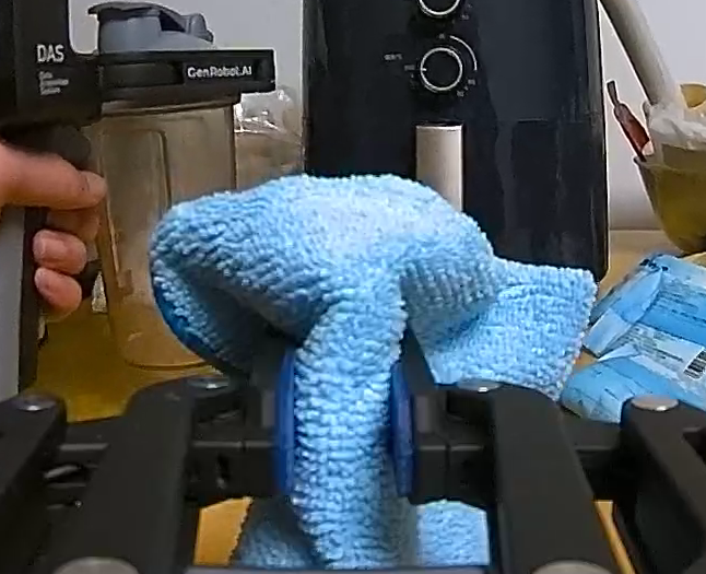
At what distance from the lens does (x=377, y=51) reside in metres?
0.621

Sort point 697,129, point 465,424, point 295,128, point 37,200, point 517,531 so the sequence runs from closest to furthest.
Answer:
point 517,531, point 465,424, point 37,200, point 697,129, point 295,128

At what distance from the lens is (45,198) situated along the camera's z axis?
0.310 m

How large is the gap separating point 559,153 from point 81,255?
42.1 centimetres

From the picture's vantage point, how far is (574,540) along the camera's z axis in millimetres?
67

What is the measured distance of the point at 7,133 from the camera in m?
0.297

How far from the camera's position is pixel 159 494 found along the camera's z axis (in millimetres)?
74

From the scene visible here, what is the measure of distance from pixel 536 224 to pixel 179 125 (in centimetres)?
33.3

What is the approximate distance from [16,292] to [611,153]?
32.50 inches

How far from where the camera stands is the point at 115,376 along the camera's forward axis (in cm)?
54.4

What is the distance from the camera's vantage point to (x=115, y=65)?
1.028ft

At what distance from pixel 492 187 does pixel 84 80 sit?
0.391m

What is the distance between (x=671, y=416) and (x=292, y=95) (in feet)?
2.908

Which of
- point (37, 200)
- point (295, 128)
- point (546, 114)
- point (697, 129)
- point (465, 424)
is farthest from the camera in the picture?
point (295, 128)

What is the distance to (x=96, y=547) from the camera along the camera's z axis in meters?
0.065

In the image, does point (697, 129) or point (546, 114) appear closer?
point (546, 114)

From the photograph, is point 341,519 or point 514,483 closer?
point 514,483

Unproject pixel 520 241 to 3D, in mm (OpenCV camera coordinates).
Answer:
(134, -35, 643)

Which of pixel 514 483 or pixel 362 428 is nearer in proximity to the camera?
pixel 514 483

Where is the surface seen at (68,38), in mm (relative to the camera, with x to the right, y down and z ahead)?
(-110, -93, 289)

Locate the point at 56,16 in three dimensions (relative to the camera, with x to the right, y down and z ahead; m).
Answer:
(-0.113, -0.100, 0.281)

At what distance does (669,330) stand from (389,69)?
0.291 m

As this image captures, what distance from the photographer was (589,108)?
64.5 cm
